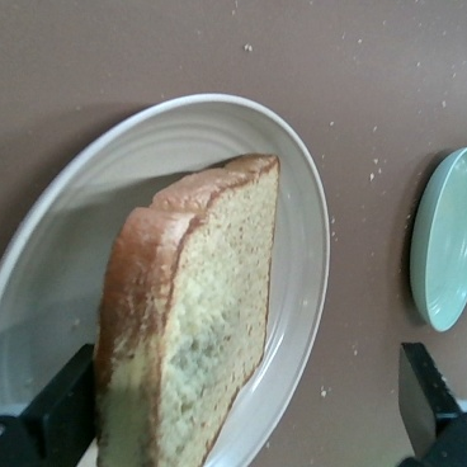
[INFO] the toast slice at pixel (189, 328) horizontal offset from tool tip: Left by 2 cm.
